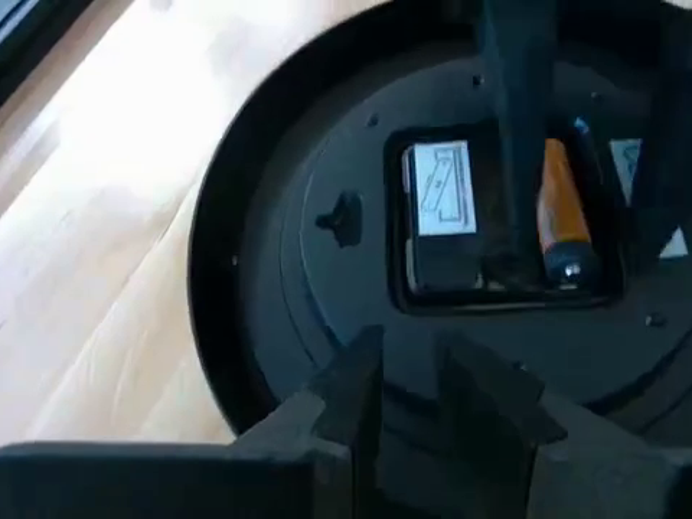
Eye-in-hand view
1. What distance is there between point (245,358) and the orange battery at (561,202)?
It comes to 113 millimetres.
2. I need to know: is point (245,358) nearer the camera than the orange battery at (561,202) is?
No
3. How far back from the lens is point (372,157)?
166 millimetres from the camera.
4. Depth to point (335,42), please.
The depth is 193 millimetres.
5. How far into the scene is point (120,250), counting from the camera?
Roughly 217 millimetres.
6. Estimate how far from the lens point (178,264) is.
Around 207 millimetres.
